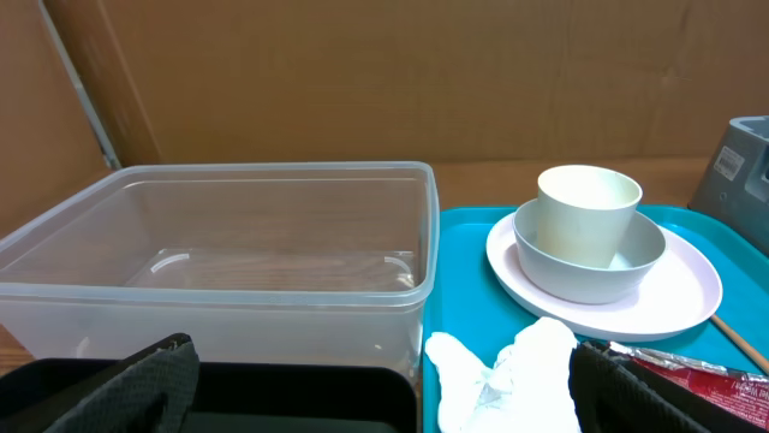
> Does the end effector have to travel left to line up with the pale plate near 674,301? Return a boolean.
false
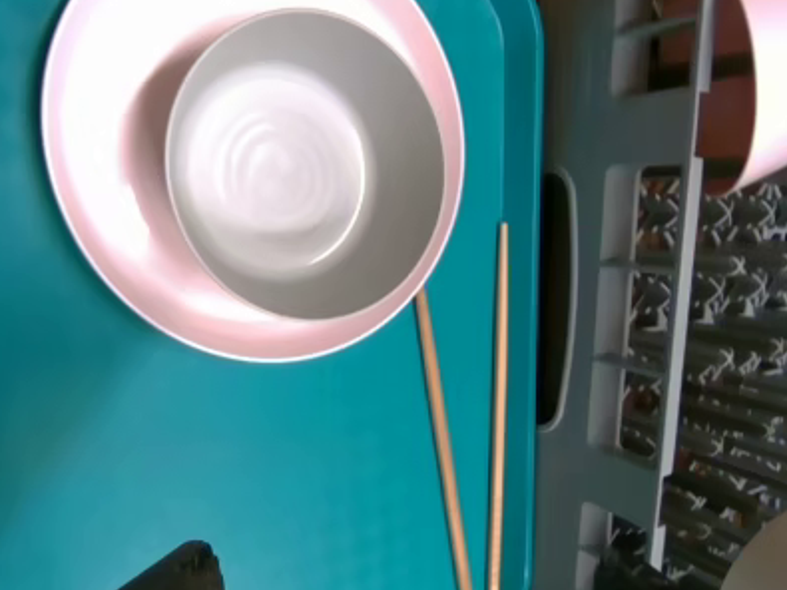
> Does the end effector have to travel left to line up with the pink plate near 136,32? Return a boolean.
true
